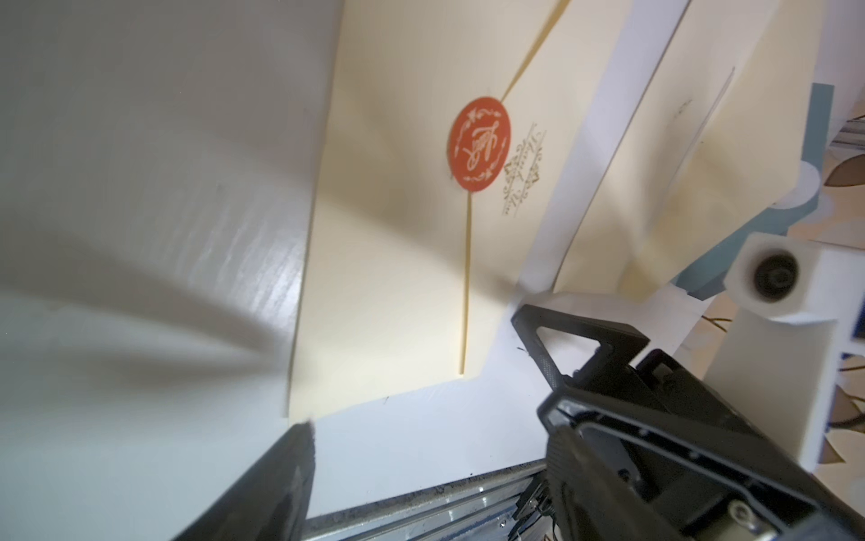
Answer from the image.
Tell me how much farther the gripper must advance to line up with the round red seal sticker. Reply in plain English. Around 5.7 centimeters forward.
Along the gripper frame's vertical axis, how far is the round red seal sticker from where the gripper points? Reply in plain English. You need 7.7 centimeters up.
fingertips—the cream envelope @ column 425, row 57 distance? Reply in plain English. 11.0 centimeters in a straight line.
